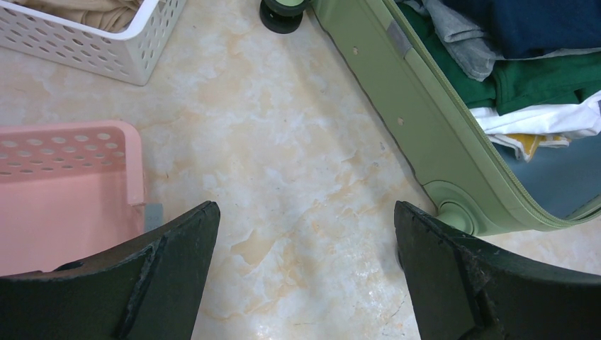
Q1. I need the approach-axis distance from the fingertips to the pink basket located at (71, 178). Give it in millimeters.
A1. Roughly 90 millimeters ahead of the tips.

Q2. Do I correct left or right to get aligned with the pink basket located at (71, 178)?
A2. My answer: left.

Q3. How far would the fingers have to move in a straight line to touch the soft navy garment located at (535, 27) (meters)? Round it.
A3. Looks like 0.26 meters.

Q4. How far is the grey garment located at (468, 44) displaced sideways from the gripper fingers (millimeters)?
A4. Roughly 157 millimeters right.

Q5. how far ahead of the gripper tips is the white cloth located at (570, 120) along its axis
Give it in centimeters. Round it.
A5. Roughly 17 centimeters ahead of the tips.

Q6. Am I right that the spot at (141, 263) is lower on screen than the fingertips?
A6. Yes.

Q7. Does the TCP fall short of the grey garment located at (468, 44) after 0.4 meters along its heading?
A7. No.

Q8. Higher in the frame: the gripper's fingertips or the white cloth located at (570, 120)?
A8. In the frame, the white cloth located at (570, 120) appears higher than the gripper's fingertips.

